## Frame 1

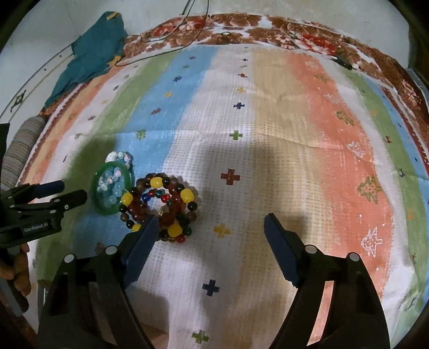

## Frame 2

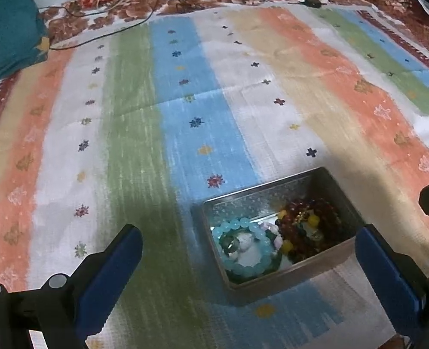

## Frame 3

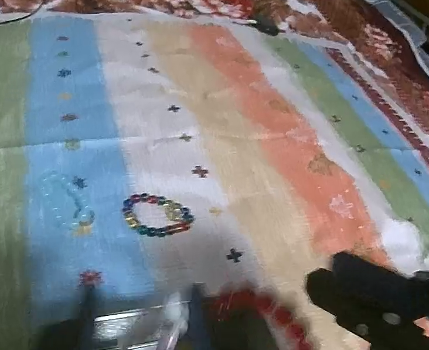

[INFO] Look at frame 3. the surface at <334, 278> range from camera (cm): 15
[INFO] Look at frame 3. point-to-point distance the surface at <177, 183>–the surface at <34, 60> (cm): 33
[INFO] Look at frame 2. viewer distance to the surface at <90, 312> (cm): 7
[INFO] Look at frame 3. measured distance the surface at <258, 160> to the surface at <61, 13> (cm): 53
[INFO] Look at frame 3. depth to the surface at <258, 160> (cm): 48
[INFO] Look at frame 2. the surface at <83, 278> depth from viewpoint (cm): 8
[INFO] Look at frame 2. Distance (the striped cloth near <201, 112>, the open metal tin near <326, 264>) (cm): 30
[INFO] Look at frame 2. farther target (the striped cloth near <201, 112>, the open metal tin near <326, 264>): striped cloth
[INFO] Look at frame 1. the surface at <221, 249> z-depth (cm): 14
